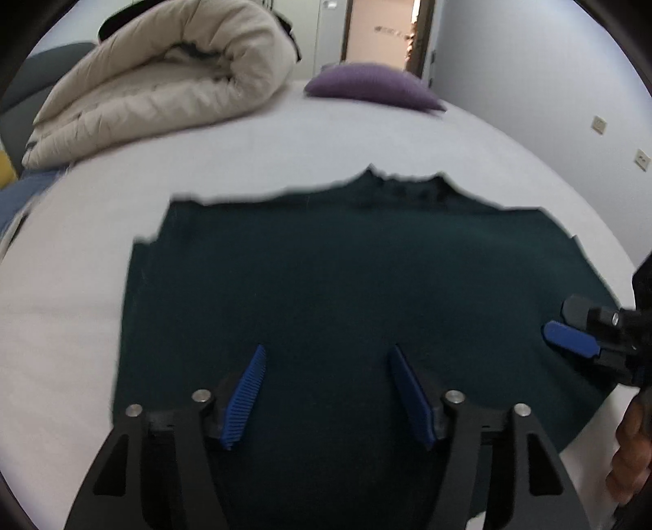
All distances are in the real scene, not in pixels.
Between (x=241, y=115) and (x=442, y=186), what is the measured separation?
34.6 centimetres

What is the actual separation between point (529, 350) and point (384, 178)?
0.559 ft

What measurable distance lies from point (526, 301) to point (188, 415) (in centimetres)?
17.9

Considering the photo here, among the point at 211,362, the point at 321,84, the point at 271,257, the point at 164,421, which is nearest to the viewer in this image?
the point at 164,421

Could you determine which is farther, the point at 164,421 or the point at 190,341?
the point at 190,341

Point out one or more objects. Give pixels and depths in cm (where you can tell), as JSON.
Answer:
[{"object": "doorway", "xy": [381, 32]}, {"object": "dark green garment", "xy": [346, 294], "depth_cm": 11.5}, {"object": "white bed", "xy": [244, 162], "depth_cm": 21.6}, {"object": "wall sockets", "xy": [598, 125]}]

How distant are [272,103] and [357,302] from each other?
0.484 metres

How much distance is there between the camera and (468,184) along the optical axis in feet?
0.752

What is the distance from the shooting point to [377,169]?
0.222 m

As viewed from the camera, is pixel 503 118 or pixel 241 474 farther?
pixel 503 118

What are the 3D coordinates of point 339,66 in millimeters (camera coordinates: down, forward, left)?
(-533, 450, -29)

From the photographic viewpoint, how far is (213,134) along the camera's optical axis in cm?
27.8

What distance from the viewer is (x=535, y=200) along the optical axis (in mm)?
240

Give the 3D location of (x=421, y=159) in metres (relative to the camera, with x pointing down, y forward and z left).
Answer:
(-0.143, 0.253, -0.108)

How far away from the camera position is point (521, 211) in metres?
0.194

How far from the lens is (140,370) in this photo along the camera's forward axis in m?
0.088

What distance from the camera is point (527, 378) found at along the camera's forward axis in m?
0.092

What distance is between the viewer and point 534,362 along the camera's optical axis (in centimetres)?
9.7
